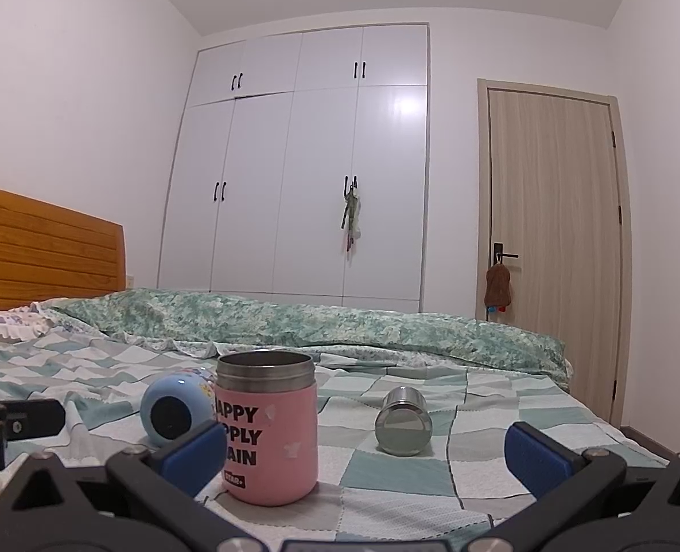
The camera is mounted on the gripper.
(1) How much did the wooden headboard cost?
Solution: The photo can't tell us that.
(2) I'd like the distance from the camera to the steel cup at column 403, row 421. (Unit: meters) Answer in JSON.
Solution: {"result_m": 0.44}
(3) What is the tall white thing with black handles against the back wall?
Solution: A built-in wardrobe.
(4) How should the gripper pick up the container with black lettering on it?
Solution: Grip its sides and keep it upright.
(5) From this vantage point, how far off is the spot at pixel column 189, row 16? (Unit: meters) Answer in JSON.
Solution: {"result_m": 2.62}
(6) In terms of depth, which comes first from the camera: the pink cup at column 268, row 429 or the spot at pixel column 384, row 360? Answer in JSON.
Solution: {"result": "pink cup at column 268, row 429"}
